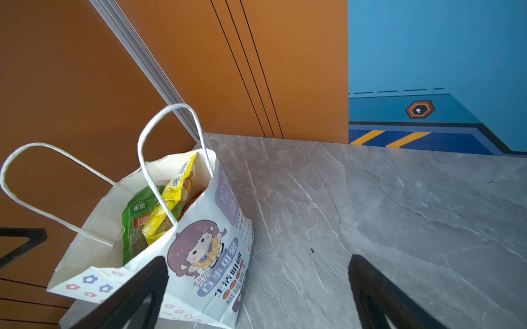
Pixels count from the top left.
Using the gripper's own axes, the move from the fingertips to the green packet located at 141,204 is 18.9 cm left, 11.4 cm down and 18.3 cm forward.
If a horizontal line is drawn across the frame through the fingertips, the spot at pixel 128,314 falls below it.
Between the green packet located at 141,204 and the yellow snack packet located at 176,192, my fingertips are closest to the yellow snack packet.
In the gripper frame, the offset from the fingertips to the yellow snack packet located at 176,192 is 11.5 cm left, 7.4 cm down and 16.1 cm forward.
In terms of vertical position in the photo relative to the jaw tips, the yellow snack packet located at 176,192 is further up.
